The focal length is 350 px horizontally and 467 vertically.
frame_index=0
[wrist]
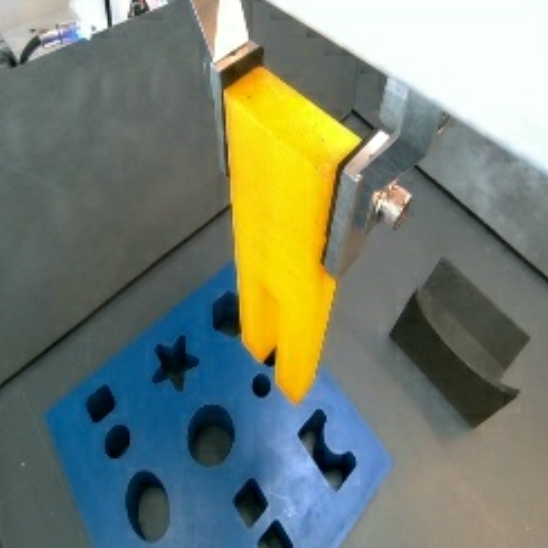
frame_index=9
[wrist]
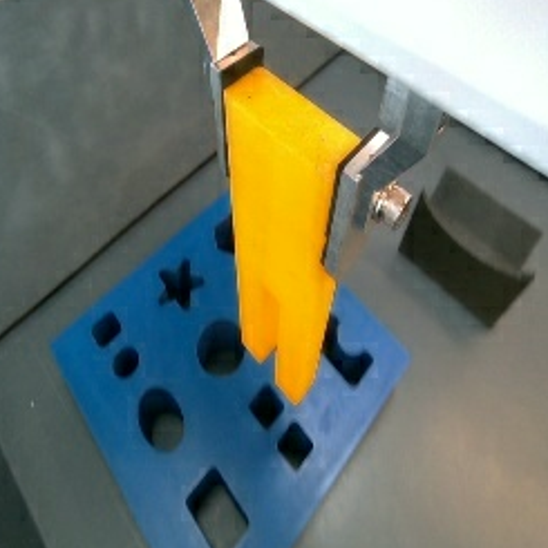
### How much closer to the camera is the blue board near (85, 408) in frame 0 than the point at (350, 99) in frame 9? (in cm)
24.3cm.

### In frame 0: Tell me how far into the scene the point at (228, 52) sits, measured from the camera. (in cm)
13.5cm.

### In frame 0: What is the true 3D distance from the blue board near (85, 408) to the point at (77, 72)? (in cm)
27.0cm.

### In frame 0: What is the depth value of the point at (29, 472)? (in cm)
32.9cm.

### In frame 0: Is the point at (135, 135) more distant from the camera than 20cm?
Yep.

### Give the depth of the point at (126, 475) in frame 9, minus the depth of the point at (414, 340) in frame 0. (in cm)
-15.2cm.

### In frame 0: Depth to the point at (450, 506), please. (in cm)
35.7cm.

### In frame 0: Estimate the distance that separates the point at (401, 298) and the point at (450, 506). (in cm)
18.8cm.

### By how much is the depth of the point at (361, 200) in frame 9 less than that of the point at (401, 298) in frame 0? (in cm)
35.3cm.

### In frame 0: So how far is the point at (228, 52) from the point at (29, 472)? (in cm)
35.9cm.

